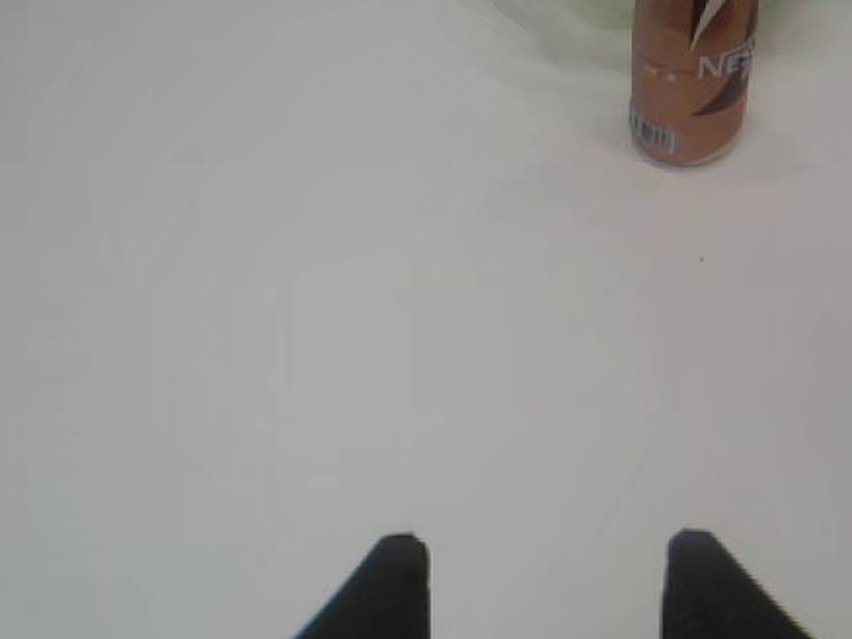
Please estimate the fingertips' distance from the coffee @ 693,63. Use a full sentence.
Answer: Distance from the claw tips to the coffee @ 693,63 is estimated at 14.2 in.
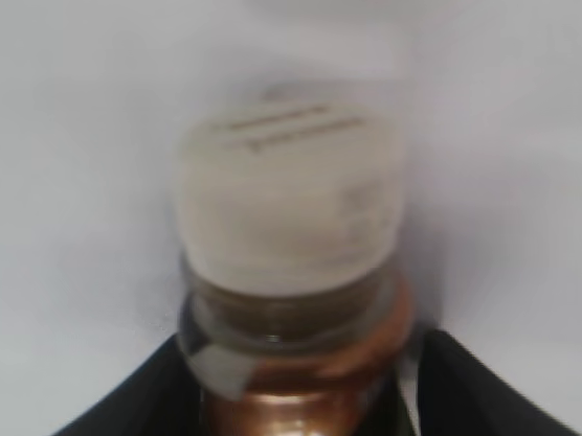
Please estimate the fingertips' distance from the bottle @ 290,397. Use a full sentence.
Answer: Distance from the claw tips to the bottle @ 290,397 is estimated at 1.5 in.
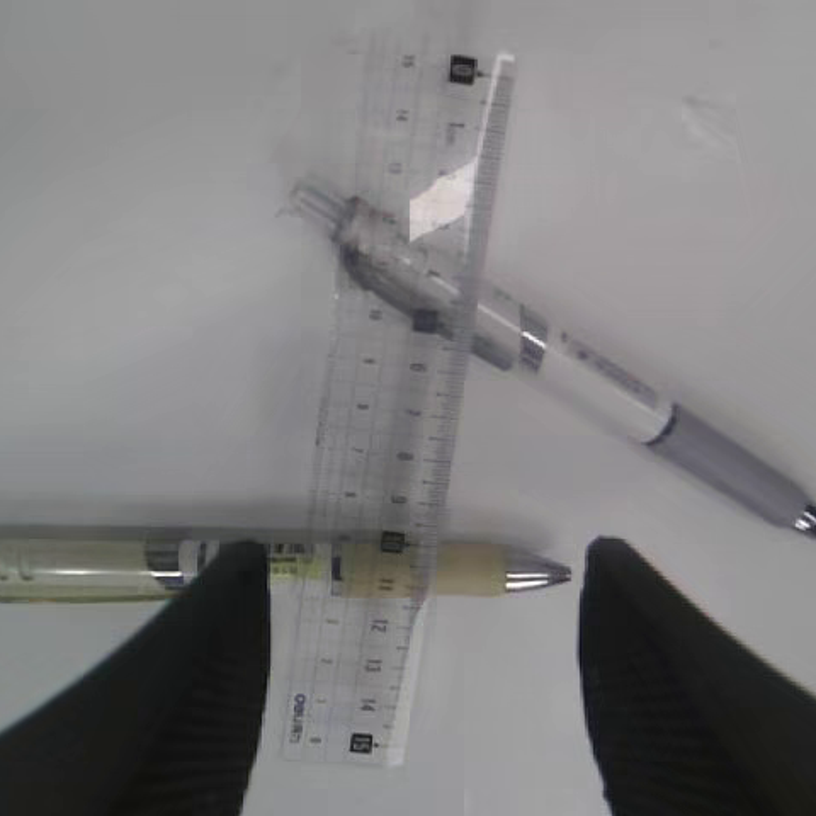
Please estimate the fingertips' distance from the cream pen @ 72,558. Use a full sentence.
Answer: Distance from the claw tips to the cream pen @ 72,558 is estimated at 3.8 in.
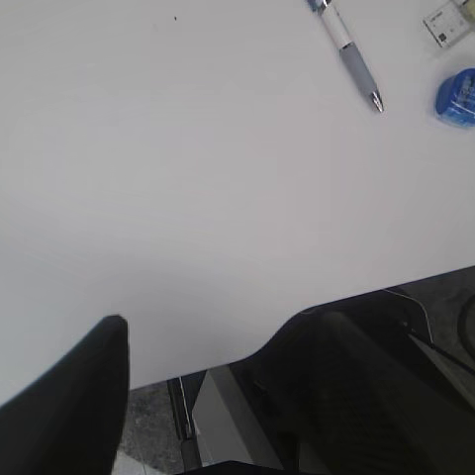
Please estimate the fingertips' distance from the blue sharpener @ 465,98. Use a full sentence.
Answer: Distance from the claw tips to the blue sharpener @ 465,98 is estimated at 12.9 in.
